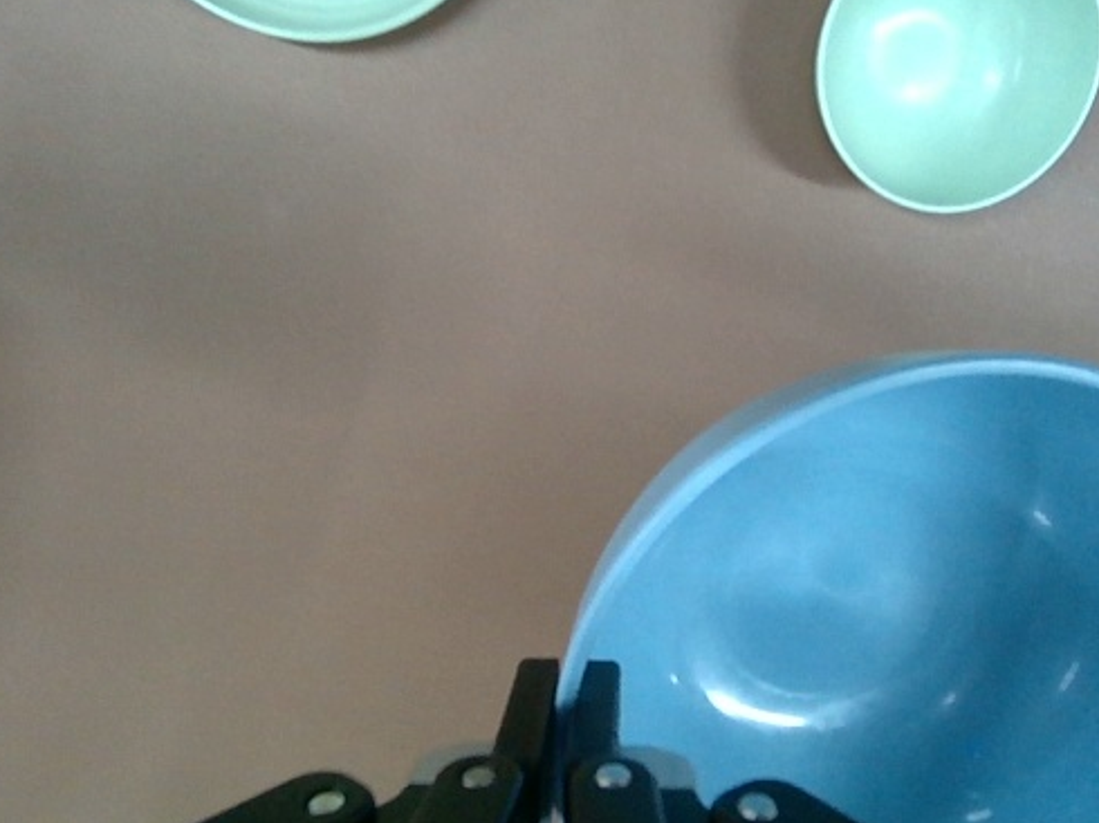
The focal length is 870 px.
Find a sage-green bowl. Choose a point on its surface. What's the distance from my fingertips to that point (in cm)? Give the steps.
Where the fingertips would meet: at (567, 741), depth ≈ 16.4 cm
Sage-green bowl: at (965, 23), depth ≈ 42.9 cm
Ahead = object depth − fingertip depth = 42.9 − 16.4 = 26.5 cm
Right of the fingertips ≈ 18.1 cm
Down from the fingertips ≈ -25.6 cm
Distance = √(ahead² + right² + down²) = √(26.5² + 18.1² + (-25.6)²) = 41.1 cm
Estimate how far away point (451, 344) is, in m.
0.479
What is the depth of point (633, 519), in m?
0.147
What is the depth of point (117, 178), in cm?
43.8
